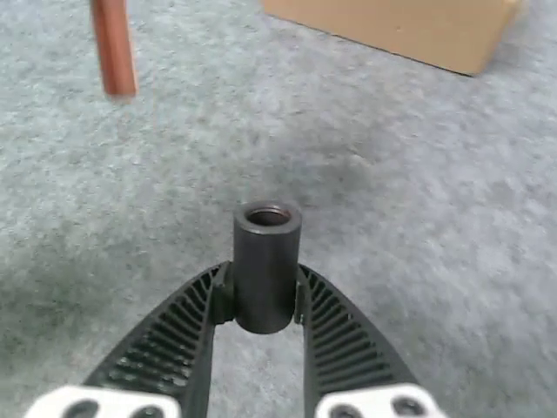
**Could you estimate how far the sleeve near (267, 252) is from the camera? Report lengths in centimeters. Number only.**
11.1

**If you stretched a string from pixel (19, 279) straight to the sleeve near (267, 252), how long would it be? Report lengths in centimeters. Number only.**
19.7

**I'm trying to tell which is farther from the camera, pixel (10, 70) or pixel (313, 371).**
pixel (10, 70)

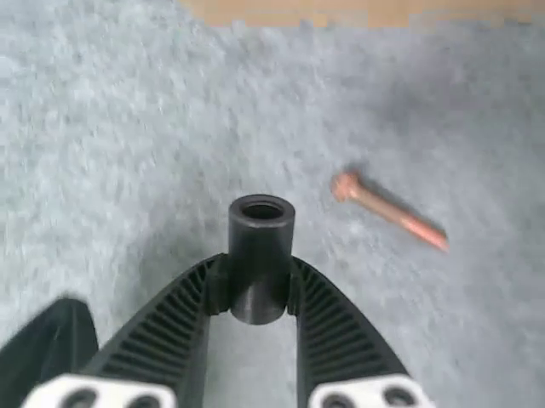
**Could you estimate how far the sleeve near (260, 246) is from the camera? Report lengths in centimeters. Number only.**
11.1

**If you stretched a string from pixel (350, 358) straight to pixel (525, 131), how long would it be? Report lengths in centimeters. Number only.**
19.0

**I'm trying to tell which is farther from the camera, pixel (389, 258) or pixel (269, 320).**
pixel (389, 258)

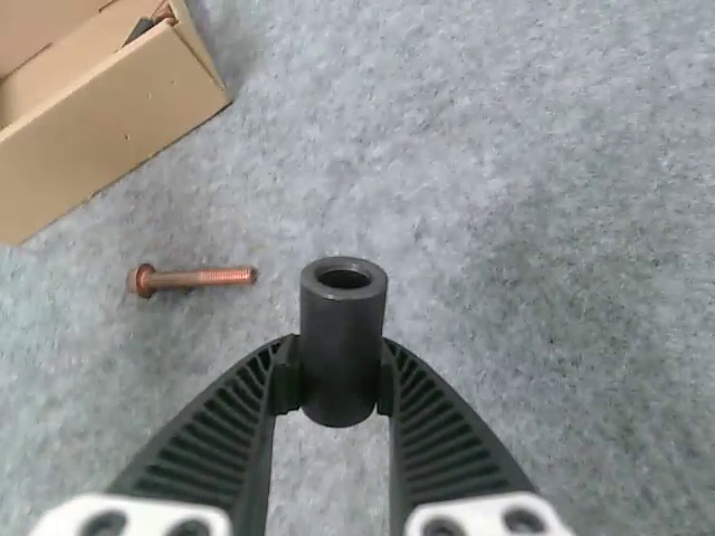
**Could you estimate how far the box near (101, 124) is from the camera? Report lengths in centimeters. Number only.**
30.6

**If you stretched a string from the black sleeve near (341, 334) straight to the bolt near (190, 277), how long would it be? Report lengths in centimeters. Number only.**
19.4

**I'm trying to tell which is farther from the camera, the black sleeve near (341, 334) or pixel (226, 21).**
pixel (226, 21)

